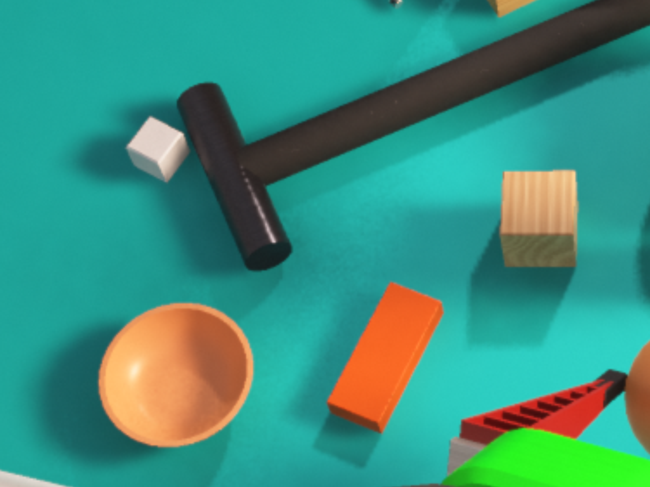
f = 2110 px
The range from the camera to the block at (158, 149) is 1158mm.
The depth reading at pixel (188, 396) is 1109mm.
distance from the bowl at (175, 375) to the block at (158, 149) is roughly 128mm
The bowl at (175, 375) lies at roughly 1115mm from the camera.
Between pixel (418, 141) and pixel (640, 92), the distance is 126mm.
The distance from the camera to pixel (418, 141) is 1163mm.
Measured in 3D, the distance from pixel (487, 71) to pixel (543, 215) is 104mm.
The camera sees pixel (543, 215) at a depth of 1088mm.
